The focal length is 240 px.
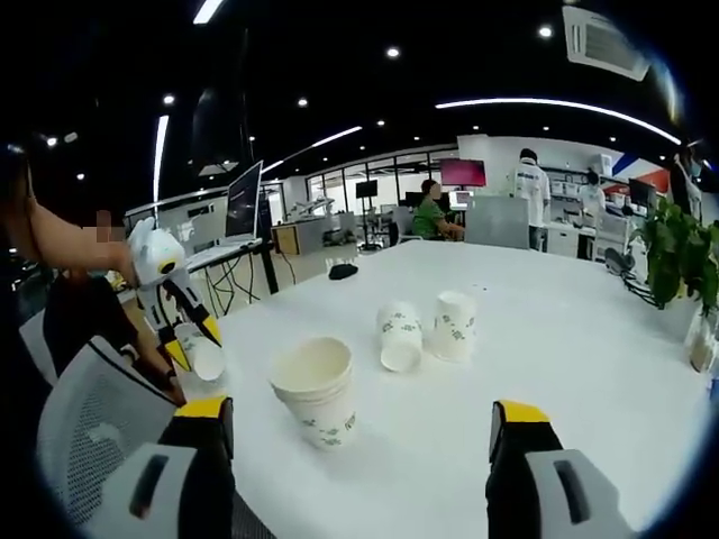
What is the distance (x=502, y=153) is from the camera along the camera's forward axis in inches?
139.68

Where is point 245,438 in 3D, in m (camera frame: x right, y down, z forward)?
(-0.131, 0.171, 0.204)

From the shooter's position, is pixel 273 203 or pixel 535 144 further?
pixel 273 203

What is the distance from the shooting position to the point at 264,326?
1.551 feet

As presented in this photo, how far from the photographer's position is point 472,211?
1438 mm

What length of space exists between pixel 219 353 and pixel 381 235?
4765 mm

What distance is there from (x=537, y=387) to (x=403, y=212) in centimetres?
310.0

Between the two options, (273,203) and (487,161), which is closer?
(487,161)

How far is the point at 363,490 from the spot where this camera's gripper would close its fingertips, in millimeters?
123

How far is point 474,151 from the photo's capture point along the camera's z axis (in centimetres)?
384.9

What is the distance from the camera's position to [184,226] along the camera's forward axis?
4286 mm

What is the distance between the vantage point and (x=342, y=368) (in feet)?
0.624

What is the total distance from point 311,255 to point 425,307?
4446 millimetres

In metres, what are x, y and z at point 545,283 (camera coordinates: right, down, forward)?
(0.524, -0.012, 0.522)

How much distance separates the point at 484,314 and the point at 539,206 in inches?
87.52

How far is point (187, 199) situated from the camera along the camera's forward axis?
4.262m

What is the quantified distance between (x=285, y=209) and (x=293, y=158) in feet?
4.172

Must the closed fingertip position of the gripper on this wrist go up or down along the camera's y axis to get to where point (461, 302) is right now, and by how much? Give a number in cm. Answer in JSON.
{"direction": "up", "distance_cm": 3.5}

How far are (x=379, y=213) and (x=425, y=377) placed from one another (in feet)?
16.572

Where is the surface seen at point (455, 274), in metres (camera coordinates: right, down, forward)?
(0.283, -0.040, 0.668)

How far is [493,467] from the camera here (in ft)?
0.189

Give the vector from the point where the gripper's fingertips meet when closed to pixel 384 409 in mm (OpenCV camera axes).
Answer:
(16, 84, 117)

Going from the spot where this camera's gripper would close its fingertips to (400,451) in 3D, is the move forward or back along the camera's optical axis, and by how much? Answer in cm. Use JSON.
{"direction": "forward", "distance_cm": 5.9}

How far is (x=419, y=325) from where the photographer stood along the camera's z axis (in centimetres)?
32.1

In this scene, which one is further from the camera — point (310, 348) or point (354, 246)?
point (354, 246)

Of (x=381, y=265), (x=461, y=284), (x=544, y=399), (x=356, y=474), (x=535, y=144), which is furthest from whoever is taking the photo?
(x=535, y=144)

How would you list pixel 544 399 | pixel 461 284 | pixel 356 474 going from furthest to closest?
pixel 461 284 > pixel 544 399 > pixel 356 474
